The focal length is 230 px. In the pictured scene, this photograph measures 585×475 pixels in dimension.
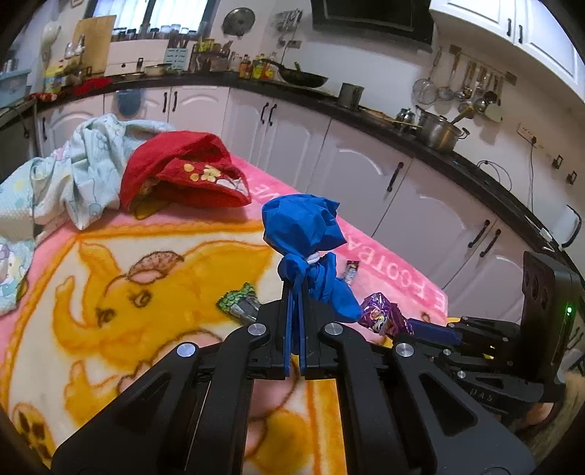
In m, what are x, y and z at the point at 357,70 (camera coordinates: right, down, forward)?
(0.435, -1.080, 1.172)

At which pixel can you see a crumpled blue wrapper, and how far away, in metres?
(305, 234), 0.113 metres

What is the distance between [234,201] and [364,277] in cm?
24.4

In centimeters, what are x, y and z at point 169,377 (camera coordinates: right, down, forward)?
(-4.0, 4.8, 5.5)

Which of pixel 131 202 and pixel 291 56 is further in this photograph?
pixel 291 56

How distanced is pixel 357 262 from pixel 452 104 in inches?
48.07

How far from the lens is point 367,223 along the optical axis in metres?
0.941

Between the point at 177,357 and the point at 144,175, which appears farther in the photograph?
the point at 144,175

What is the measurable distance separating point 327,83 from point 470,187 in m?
1.249

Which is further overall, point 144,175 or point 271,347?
point 144,175

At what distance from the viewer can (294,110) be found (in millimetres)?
1002

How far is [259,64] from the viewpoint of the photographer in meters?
1.447

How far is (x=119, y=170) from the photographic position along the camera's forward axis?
0.935ft

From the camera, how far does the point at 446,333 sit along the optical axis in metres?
0.150

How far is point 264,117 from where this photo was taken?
114.7 cm

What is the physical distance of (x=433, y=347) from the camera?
0.137 m

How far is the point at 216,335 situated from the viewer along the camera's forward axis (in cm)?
21.6

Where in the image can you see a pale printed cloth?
[80, 172]

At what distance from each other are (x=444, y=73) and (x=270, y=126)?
3.577ft
